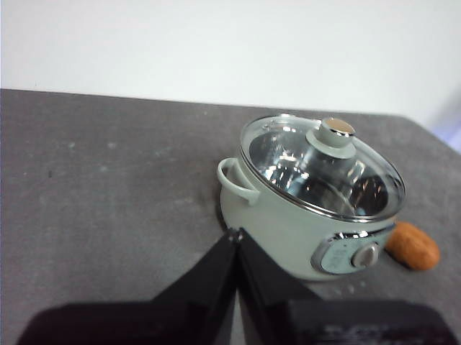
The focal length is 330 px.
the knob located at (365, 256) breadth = 3.0 cm
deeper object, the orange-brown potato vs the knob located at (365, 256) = the orange-brown potato
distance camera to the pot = 55.9 cm
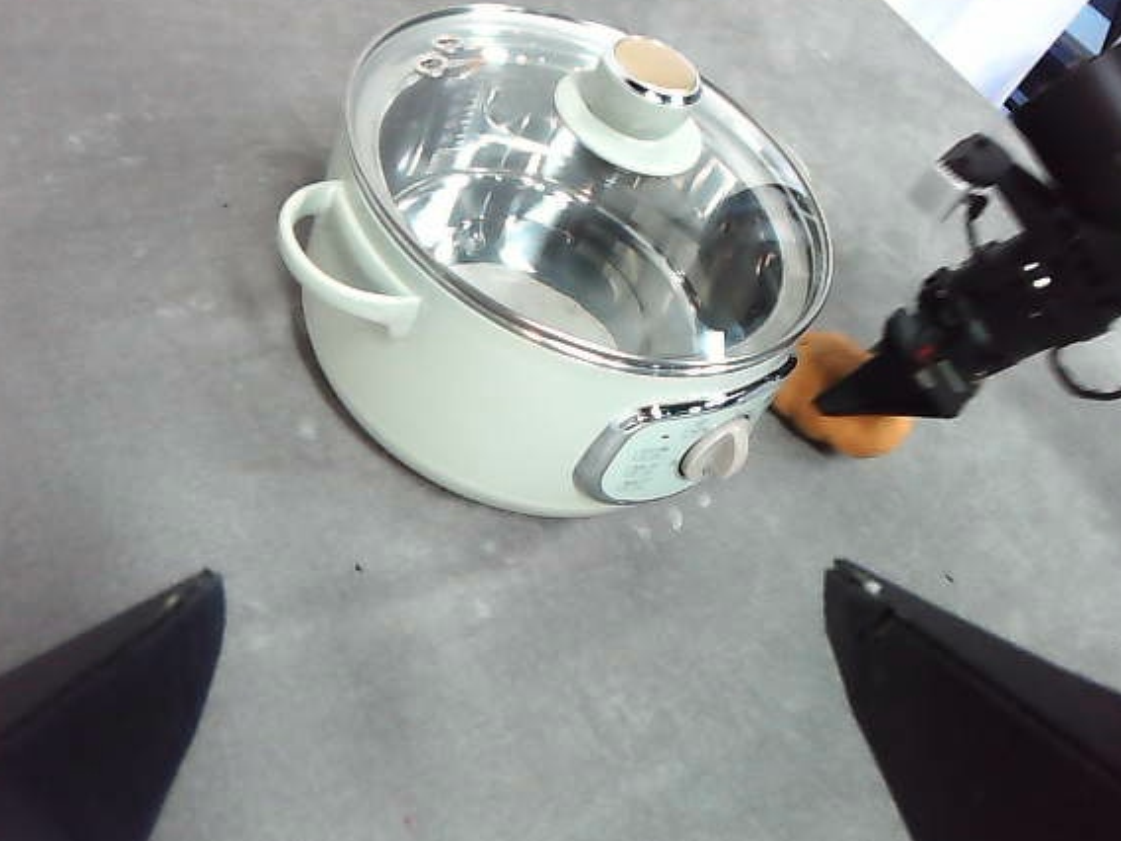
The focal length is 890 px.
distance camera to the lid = 52.5 cm
